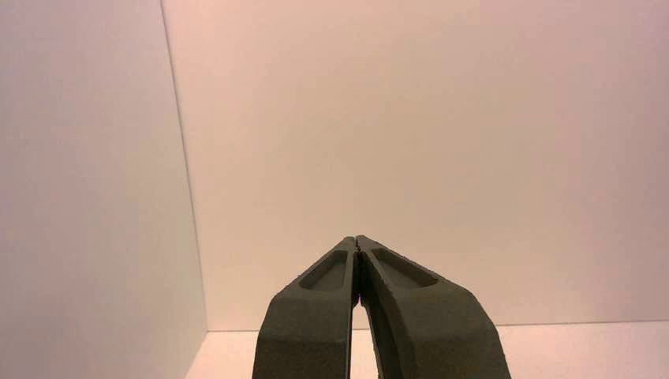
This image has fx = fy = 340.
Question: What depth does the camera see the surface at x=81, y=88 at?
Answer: 38.3 cm.

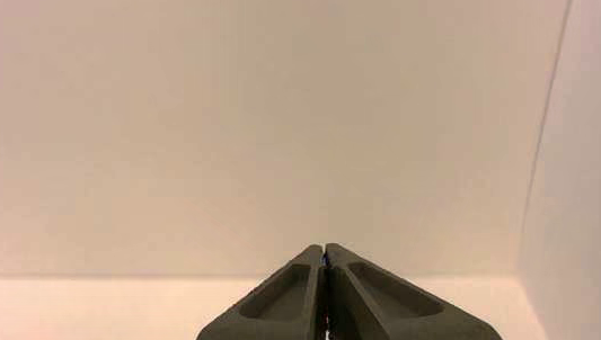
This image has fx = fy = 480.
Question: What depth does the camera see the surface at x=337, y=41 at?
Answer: 48.4 cm.

